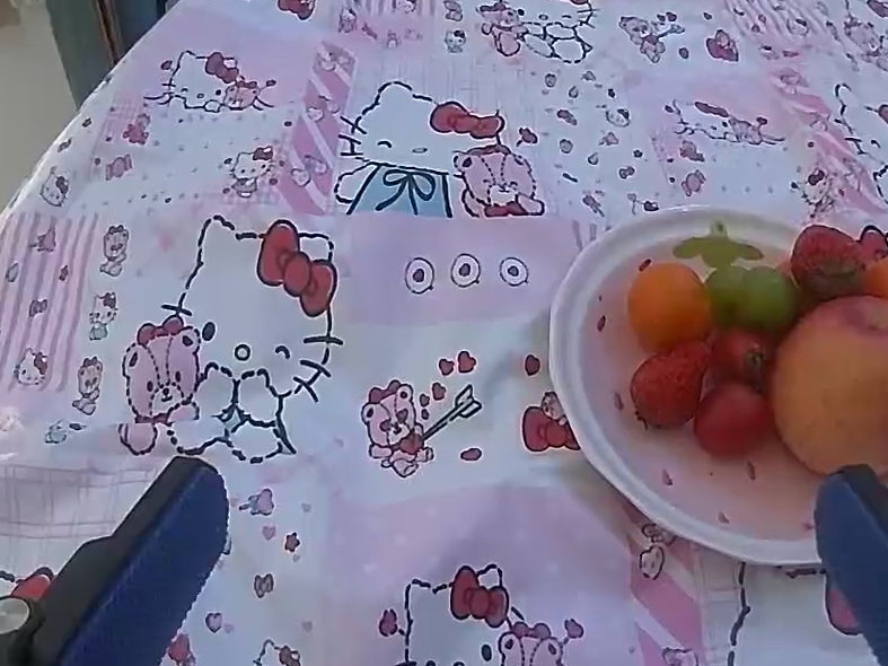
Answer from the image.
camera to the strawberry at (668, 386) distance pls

29.0 centimetres

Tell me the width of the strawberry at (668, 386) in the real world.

3.1 centimetres

